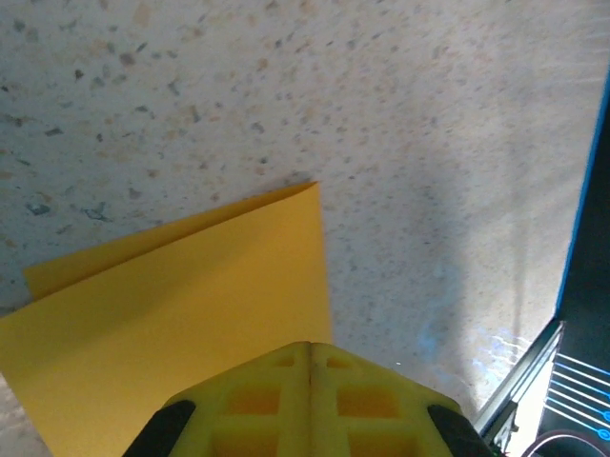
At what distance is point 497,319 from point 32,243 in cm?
36.4

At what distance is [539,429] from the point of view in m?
0.665

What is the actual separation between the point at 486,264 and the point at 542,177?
0.124 metres

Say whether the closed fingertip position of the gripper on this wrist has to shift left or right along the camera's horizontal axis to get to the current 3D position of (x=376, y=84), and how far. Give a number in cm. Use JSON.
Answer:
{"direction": "right", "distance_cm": 2.9}

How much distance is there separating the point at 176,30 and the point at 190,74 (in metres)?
0.011

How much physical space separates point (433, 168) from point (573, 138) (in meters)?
0.295

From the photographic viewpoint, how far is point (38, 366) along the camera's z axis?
9.0 centimetres

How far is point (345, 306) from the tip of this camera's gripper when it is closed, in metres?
0.082

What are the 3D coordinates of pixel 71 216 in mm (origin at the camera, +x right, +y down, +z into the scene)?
(-56, -3, 88)

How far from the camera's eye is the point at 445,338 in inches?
10.57

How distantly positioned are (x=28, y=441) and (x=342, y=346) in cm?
12.4

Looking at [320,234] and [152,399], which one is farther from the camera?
[320,234]

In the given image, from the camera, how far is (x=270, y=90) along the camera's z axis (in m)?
0.119

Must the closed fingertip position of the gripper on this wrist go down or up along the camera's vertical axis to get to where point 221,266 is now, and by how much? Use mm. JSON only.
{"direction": "up", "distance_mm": 22}

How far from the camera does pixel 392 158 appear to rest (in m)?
0.173

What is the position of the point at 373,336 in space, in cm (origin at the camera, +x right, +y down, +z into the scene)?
(3.6, 5.8, 19.7)

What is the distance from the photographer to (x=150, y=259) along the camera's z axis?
4.06 inches

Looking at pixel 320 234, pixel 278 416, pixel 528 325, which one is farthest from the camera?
pixel 528 325

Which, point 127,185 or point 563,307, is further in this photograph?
point 563,307

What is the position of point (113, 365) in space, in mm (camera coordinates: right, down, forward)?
(-53, 38, 103)

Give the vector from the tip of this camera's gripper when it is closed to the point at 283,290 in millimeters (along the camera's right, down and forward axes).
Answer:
(-9, -10, 50)

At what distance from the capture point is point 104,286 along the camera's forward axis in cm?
9.6

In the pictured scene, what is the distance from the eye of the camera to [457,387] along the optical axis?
0.313 meters

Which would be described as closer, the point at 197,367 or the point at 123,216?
the point at 123,216

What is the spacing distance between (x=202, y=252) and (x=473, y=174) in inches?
7.53

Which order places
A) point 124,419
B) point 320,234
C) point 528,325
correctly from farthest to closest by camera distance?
1. point 528,325
2. point 320,234
3. point 124,419

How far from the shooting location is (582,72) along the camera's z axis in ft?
1.185
